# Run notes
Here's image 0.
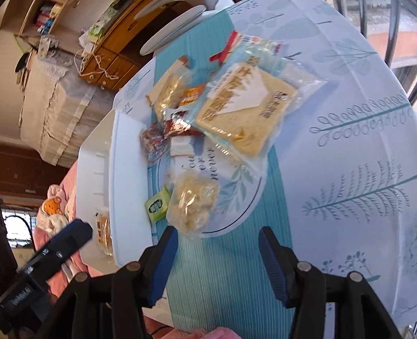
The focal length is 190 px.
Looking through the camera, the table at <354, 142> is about 164 millimeters away.
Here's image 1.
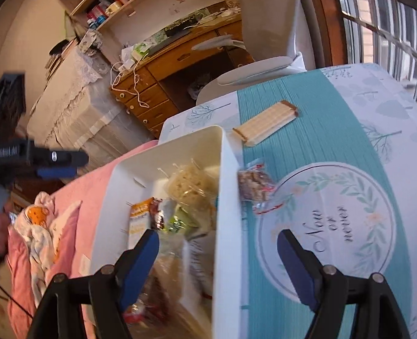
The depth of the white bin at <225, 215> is 203 millimeters.
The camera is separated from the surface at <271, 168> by 289 millimeters.
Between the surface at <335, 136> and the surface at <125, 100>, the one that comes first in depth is the surface at <335, 136>.
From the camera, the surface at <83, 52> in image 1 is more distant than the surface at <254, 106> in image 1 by 584 millimeters.
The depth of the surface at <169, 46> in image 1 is 936 millimeters.
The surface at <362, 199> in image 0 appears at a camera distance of 150 millimeters.
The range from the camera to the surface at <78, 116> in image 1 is 1190 millimeters.
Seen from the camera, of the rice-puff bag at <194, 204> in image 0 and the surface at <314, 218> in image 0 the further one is the rice-puff bag at <194, 204> in image 0.
